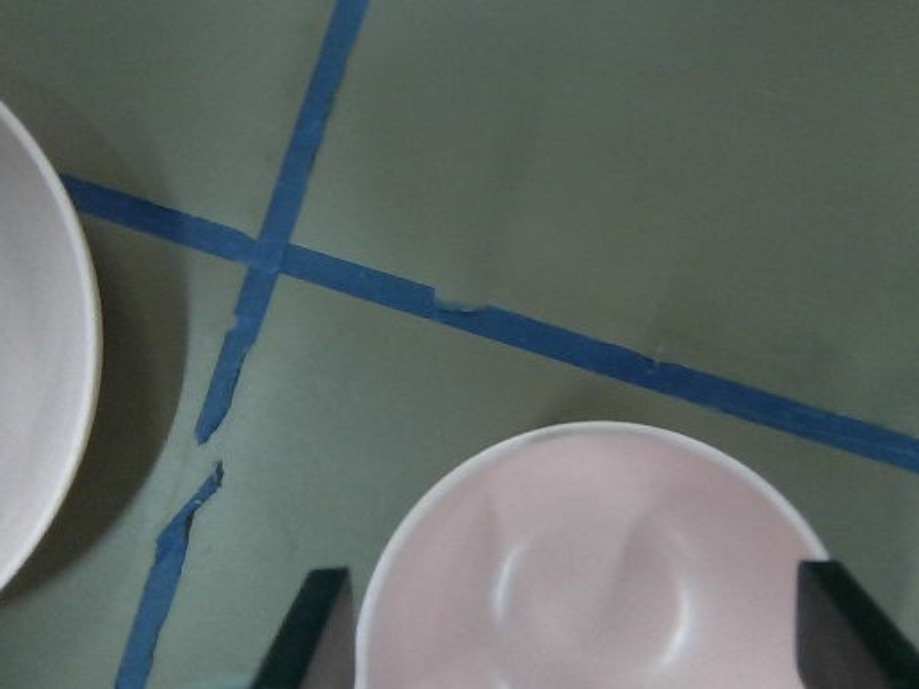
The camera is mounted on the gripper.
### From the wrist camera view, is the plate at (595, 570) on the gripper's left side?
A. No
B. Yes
A.

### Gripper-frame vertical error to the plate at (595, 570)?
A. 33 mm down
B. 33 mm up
A.

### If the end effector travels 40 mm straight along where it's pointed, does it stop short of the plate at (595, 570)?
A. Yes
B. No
A.

